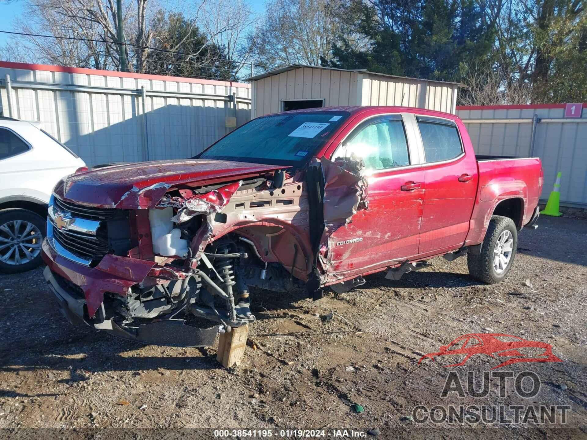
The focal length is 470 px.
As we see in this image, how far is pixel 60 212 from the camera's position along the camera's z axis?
3578mm

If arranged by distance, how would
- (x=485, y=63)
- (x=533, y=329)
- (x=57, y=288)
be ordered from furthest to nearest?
(x=485, y=63), (x=533, y=329), (x=57, y=288)

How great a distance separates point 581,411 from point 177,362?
290cm

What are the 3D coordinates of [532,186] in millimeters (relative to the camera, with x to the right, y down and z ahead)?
(3079, -436, 6098)

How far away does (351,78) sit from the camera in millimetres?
9469

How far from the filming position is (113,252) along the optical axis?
3.08m

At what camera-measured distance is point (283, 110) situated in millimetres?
11289

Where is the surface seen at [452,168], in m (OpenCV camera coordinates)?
(1.65, -0.54, 4.93)

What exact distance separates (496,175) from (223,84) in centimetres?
856

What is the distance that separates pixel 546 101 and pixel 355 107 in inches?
825

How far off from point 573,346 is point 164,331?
138 inches

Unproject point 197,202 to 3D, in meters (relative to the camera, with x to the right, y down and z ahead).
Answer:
(-0.59, -0.11, 2.94)

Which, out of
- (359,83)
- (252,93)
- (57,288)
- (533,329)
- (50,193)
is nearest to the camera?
(57,288)

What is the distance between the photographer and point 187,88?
11602 mm

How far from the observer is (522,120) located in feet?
37.3

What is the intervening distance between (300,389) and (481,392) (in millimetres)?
1315

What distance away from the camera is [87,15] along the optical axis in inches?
932

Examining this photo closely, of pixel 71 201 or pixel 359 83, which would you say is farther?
pixel 359 83

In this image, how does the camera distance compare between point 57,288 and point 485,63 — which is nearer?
point 57,288

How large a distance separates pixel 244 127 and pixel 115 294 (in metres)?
2.69

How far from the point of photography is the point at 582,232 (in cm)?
914

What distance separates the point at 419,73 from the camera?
21359 mm

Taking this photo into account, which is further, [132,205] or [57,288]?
[57,288]
